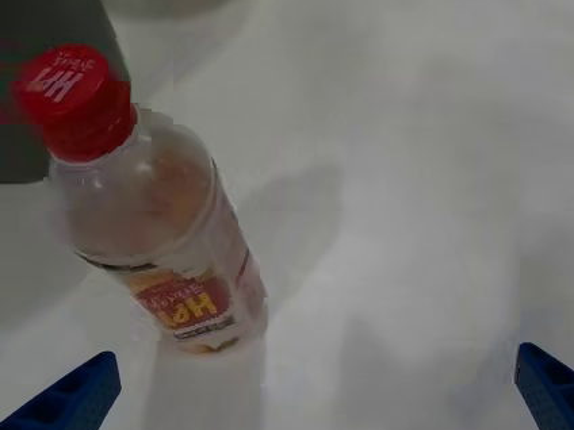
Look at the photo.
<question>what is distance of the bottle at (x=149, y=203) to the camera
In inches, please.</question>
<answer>8 in</answer>
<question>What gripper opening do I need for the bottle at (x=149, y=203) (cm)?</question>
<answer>6 cm</answer>
